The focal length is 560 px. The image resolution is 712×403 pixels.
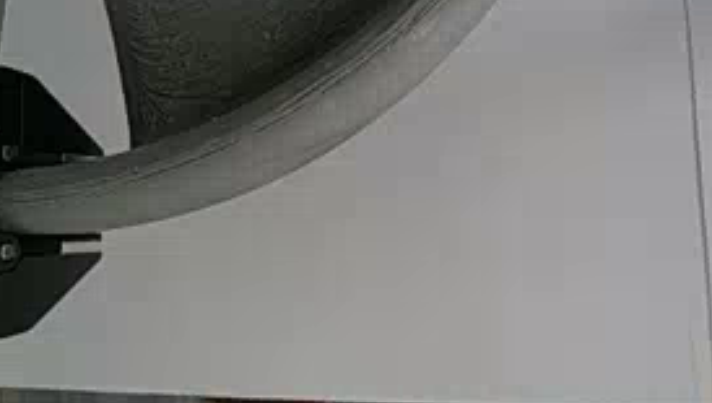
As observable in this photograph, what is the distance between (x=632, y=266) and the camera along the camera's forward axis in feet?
1.171

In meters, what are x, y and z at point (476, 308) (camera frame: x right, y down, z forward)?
(0.078, 0.070, 0.372)

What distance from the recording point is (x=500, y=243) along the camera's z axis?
14.63 inches

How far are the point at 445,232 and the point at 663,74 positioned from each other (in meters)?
0.168

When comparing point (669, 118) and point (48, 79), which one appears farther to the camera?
point (48, 79)

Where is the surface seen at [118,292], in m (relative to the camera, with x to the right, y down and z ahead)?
(-0.183, 0.070, 0.420)

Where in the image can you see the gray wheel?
(333,102)

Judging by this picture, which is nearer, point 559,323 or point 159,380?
point 559,323

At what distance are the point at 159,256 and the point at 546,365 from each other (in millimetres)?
281

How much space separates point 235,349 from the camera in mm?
399

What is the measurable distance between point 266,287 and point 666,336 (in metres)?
0.259

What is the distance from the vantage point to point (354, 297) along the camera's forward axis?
0.386 metres

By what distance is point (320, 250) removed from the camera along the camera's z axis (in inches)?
15.47

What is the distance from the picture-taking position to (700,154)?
35.4 cm

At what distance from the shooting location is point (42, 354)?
0.427m

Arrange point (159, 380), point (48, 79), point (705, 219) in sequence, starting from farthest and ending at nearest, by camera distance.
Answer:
1. point (48, 79)
2. point (159, 380)
3. point (705, 219)

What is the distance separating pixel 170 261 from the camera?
0.413m

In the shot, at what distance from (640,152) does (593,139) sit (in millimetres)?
29
